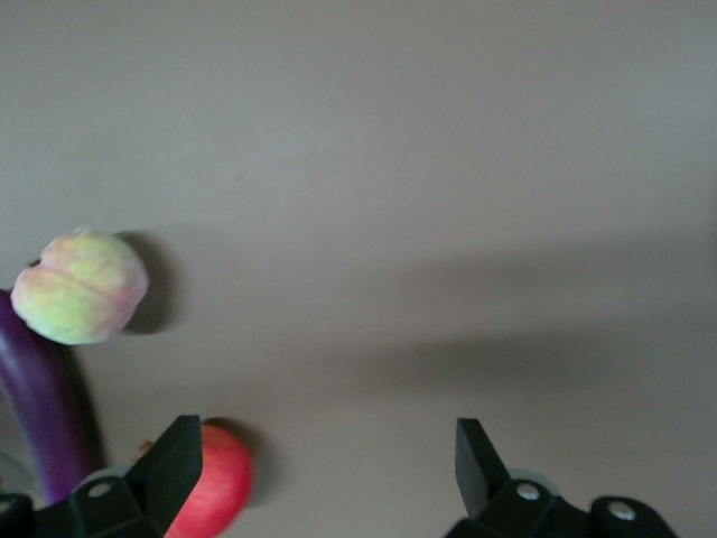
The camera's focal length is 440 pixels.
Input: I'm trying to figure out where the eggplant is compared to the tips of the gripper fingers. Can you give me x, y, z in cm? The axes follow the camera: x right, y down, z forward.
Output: (-23.0, 2.5, 15.6)
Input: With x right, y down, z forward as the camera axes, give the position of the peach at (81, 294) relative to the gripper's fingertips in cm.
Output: (-16.3, -4.5, 10.3)
